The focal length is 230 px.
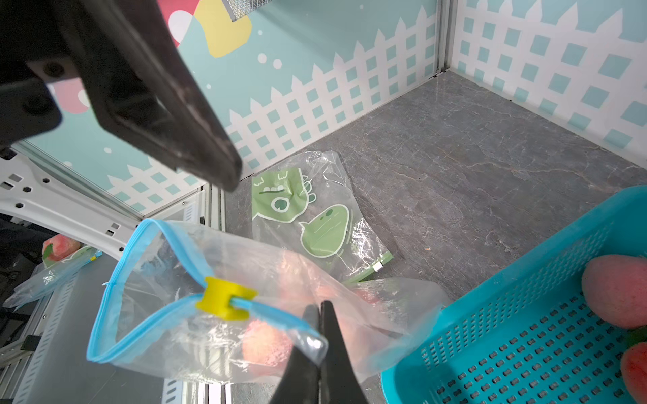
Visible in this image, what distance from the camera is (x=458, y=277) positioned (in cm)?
34.1

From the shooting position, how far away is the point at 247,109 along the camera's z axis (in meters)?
0.595

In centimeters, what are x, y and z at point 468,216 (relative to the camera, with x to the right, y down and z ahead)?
(25.8, 3.4, 38.7)

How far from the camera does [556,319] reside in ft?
0.913

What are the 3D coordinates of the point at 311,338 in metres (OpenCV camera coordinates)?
(-0.002, 0.042, 0.071)

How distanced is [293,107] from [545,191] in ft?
1.834

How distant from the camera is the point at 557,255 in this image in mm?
237

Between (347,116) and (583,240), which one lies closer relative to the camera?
(583,240)

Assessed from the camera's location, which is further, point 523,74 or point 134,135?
point 523,74

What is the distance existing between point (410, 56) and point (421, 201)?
445mm

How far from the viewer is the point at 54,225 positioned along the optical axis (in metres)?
0.277

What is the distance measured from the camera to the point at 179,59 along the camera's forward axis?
7.5 cm

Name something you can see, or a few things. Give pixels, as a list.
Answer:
- bag [266,265]

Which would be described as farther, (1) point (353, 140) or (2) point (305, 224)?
(1) point (353, 140)

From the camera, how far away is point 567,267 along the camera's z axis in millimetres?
269

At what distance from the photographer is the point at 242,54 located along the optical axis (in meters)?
0.513

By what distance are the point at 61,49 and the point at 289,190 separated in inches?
18.66

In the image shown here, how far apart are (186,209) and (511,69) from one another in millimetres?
884
